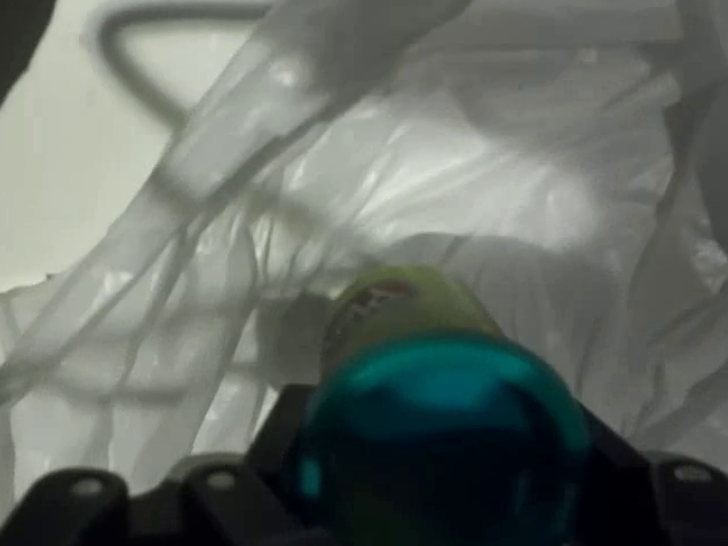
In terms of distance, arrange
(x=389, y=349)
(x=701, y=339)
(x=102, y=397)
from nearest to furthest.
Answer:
1. (x=389, y=349)
2. (x=102, y=397)
3. (x=701, y=339)

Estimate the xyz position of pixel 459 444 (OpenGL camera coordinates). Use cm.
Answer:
(1.6, -2.9, -14.3)

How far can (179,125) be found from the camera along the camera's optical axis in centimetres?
21.0

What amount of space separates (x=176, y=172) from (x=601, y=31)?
96 millimetres

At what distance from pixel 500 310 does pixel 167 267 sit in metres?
0.089

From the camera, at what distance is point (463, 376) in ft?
0.456

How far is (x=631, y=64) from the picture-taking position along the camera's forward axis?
0.197 m

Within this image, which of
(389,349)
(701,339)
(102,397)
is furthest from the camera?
(701,339)

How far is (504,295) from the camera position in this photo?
223 mm

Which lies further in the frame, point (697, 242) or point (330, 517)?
point (697, 242)

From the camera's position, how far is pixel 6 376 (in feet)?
0.617

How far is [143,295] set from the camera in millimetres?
183

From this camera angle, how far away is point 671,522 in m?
0.117

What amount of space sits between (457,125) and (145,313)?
0.085 m

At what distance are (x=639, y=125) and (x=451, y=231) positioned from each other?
0.160 feet

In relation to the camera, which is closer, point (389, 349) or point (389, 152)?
point (389, 349)

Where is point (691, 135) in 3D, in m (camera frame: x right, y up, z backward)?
(0.074, 0.031, -0.205)

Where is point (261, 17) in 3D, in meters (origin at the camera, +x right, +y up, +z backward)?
(-0.025, 0.060, -0.200)

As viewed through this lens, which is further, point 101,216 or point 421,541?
point 101,216

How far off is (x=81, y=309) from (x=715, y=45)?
0.146 meters

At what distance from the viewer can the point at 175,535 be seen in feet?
0.373

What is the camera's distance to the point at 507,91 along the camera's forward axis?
7.87 inches

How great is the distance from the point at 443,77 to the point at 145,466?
12.7cm
